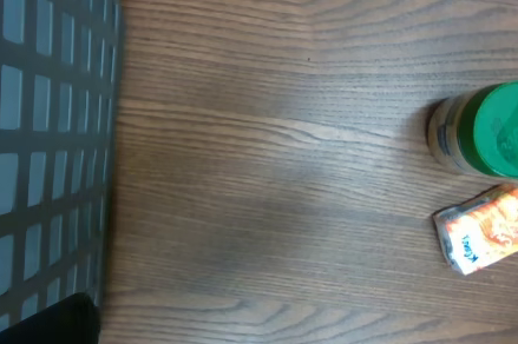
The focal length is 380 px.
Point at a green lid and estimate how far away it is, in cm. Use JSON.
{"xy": [511, 127], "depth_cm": 23.9}
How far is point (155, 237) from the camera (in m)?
0.331
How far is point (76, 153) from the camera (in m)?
0.233
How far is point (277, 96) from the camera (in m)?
0.327
